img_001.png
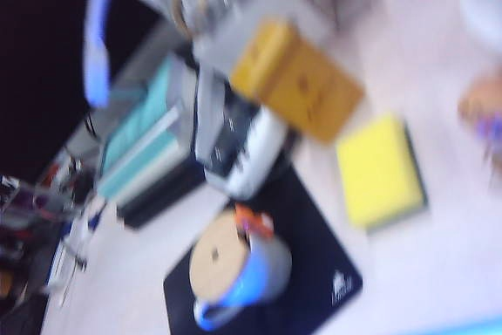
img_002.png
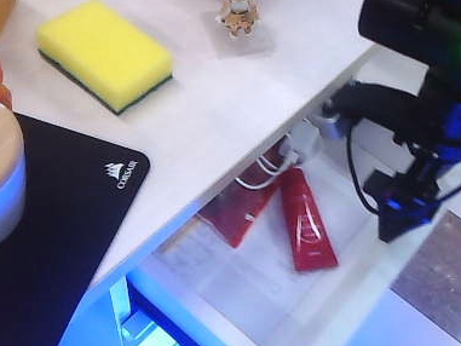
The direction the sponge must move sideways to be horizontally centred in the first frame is left.
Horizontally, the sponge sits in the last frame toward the left.
